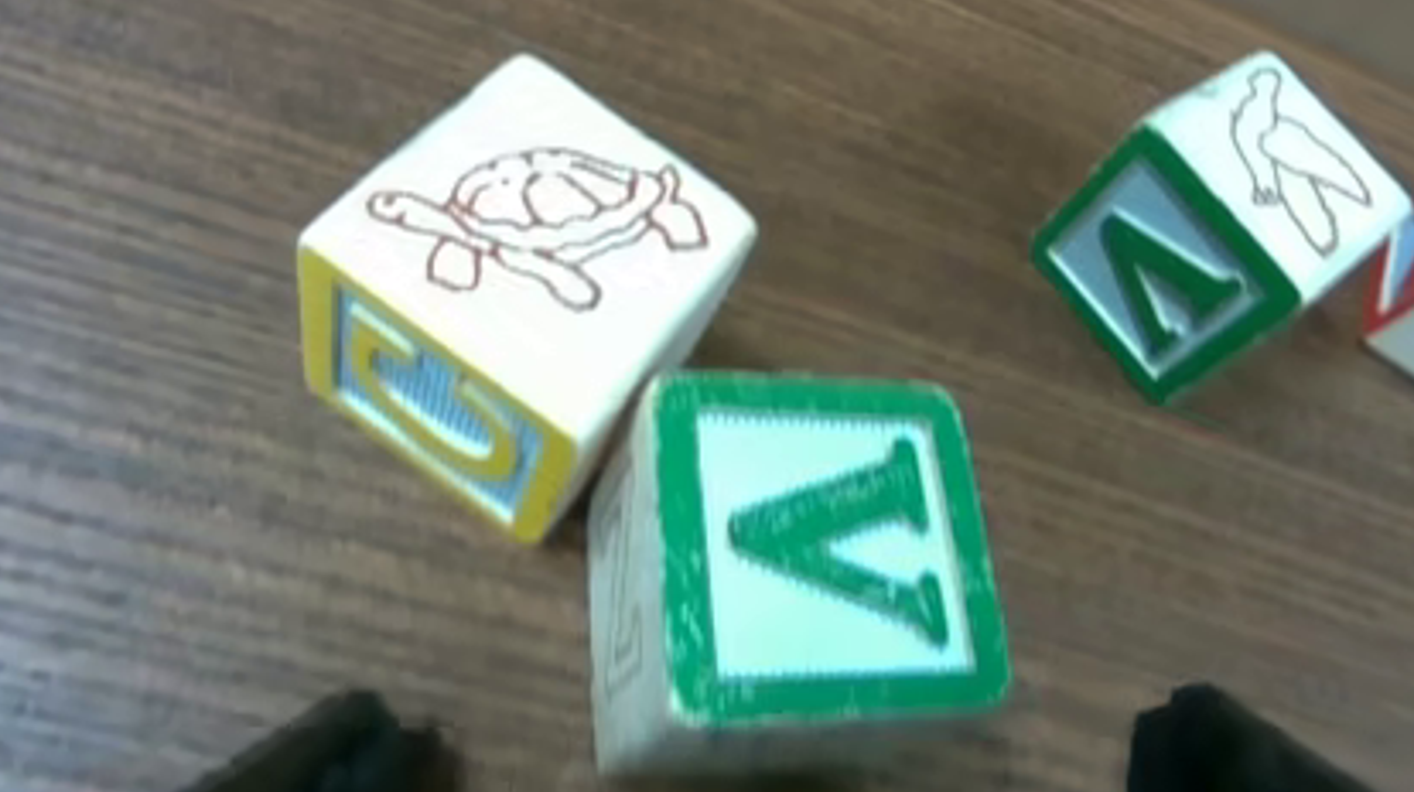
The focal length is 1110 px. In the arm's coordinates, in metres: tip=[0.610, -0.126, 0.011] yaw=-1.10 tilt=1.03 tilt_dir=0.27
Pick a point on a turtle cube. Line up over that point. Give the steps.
Turtle cube: at (527, 257)
Where the gripper would land: (773, 752)
Error right in the image: about -0.027 m
Error up in the image: about 0.040 m
Image right, in the arm's axes = (cos(yaw), sin(yaw)) = (cos(-1.10), sin(-1.10)) = (0.454, -0.891)
Image up, in the arm's axes = (-sin(yaw), cos(yaw)) = (0.891, 0.454)
Move = error right * image right + error up * image up = -0.027 * (0.454, -0.891) + 0.040 * (0.891, 0.454) = (0.023, 0.042) m
Target = tip + move = (0.610, -0.126) + (0.023, 0.042) = (0.633, -0.084) m
Distance to move = sqrt(0.023^2 + 0.042^2) = 0.048 m
Lined up before the move (within 0.02 m)? 0.048 >= 0.02, so no
